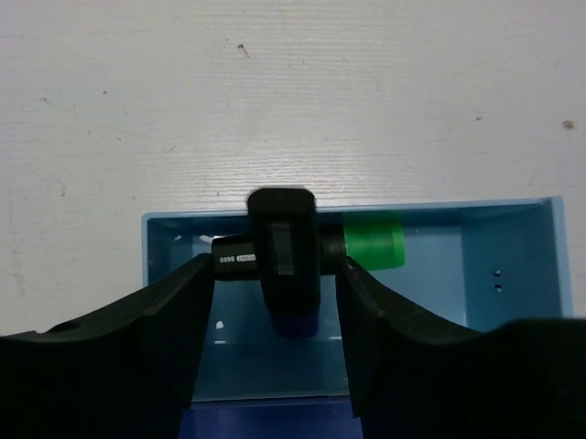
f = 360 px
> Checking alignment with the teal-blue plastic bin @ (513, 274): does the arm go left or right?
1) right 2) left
1)
